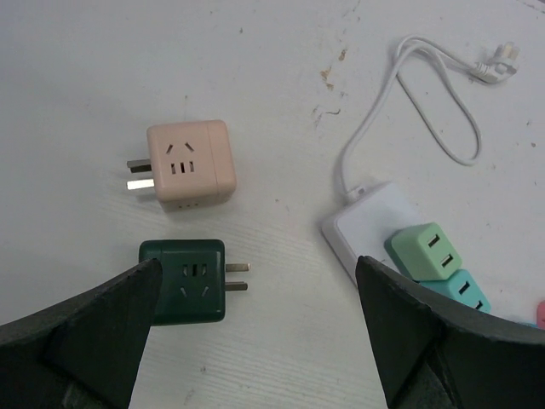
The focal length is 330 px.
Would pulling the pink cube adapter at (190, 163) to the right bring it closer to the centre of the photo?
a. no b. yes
b
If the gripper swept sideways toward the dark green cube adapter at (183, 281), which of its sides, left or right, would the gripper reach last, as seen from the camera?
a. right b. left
b
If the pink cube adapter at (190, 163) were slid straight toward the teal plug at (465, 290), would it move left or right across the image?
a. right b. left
a
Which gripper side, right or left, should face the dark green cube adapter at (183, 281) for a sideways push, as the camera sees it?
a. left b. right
a
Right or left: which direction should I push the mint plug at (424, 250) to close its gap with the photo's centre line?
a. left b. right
a
